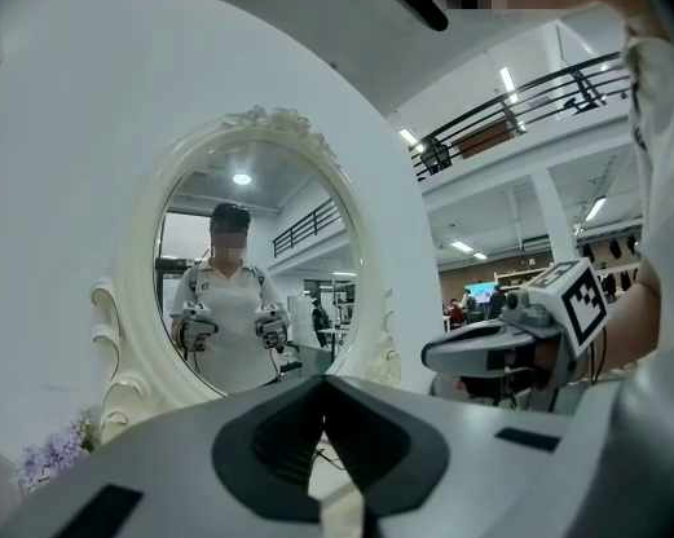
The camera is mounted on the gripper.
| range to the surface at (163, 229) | 24.1 centimetres. |
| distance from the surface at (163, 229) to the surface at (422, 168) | 374.4 centimetres. |
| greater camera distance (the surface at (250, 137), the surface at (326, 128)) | The surface at (326, 128). |
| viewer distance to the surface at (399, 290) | 57.9 centimetres. |
